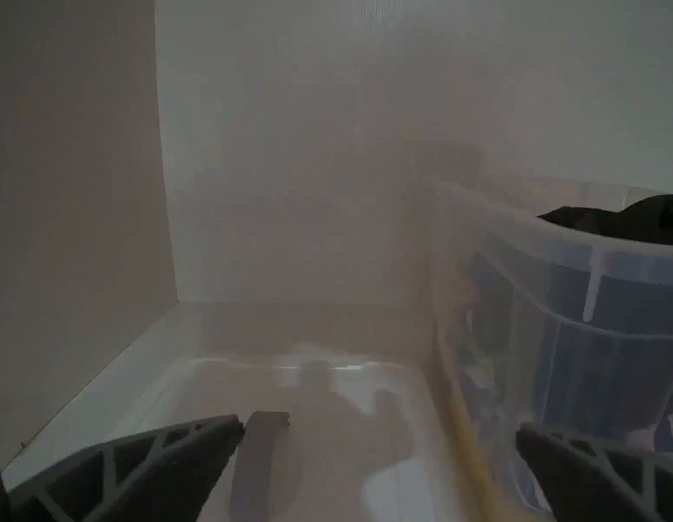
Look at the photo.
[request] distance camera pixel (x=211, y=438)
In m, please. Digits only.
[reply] 0.093
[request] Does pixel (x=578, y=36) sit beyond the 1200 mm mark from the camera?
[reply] no
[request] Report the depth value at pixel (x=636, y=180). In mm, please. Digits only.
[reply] 627
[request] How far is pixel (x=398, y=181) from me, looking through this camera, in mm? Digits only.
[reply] 650
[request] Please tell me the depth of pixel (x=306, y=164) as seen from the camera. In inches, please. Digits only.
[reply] 25.6
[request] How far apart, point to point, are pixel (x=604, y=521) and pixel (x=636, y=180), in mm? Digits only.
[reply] 734
